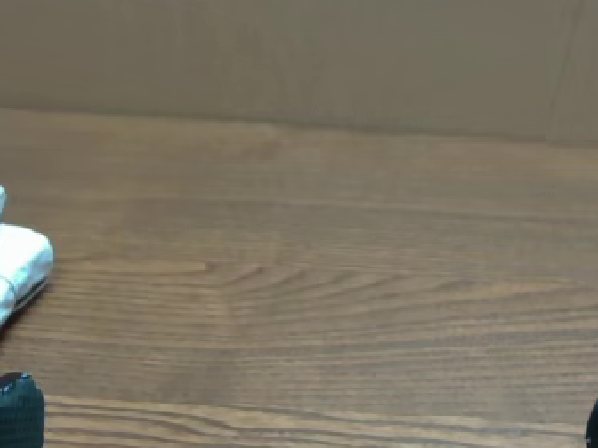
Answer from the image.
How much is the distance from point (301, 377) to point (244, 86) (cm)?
36.8

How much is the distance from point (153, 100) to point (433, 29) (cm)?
30.0

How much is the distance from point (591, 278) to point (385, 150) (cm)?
23.7

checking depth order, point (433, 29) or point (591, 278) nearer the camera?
point (591, 278)

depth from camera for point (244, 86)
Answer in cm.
60.3

